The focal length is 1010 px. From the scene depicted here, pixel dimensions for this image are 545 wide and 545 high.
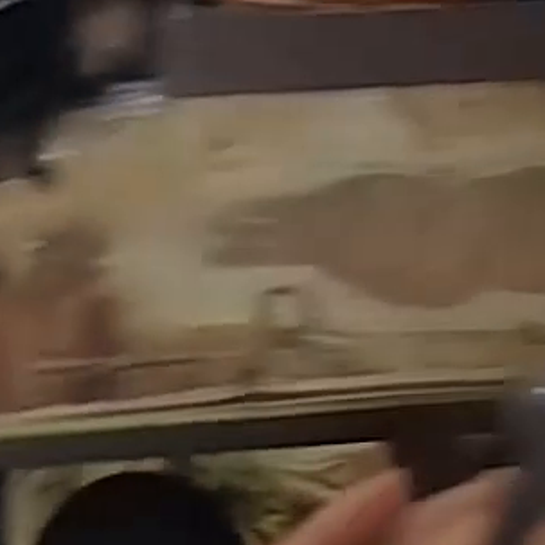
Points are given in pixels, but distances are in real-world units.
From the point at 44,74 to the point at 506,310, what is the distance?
0.832 feet

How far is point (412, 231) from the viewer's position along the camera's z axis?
457 mm

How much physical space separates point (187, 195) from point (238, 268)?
0.046 meters

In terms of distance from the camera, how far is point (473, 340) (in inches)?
16.96

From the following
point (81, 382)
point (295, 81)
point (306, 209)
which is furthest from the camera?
point (295, 81)

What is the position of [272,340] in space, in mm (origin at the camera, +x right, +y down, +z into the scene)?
(0, 29, 433)

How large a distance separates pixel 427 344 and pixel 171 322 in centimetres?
11.1

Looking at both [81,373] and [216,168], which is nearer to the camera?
[81,373]

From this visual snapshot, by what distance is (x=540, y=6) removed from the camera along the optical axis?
0.522m

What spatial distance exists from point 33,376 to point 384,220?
0.170 metres

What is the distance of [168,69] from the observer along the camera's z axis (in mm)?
511

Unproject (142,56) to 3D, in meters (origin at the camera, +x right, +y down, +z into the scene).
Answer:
(-0.066, -0.110, 0.514)

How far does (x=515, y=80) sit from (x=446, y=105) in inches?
1.57

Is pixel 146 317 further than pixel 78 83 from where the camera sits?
No

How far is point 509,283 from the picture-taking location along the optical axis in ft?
1.439

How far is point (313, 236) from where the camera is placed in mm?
458

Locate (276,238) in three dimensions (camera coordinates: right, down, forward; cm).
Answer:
(0.2, -1.6, 45.7)

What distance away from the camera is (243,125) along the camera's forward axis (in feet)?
1.613

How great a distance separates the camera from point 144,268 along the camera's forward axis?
44.9cm

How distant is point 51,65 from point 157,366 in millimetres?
176

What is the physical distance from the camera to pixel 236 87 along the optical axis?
51.0 centimetres

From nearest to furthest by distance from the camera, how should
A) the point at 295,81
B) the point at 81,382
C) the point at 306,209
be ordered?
the point at 81,382 → the point at 306,209 → the point at 295,81

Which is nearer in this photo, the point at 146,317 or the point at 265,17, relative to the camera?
the point at 146,317
